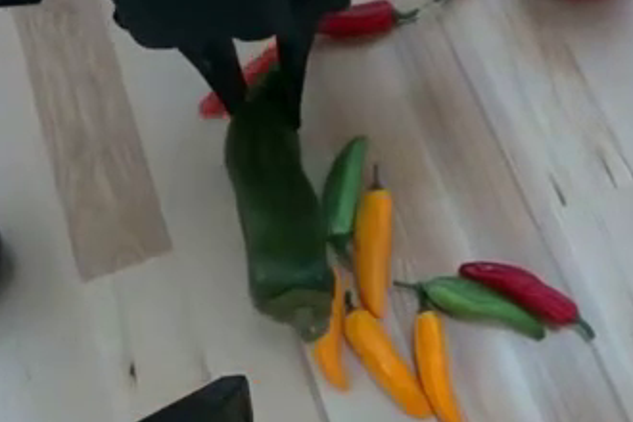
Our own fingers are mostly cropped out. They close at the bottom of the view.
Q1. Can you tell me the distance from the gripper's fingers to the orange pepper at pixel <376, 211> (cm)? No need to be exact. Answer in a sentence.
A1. Measured from the fingertips, the orange pepper at pixel <376, 211> is 19 cm away.

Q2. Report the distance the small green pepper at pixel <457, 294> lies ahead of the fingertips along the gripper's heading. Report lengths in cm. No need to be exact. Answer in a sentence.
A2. Along the tool axis, the small green pepper at pixel <457, 294> sits beyond the tool tip by 16 cm.

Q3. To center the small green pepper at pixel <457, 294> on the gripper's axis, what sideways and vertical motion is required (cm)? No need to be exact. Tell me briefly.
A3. The gripper should go 2 cm right and 4 cm down.

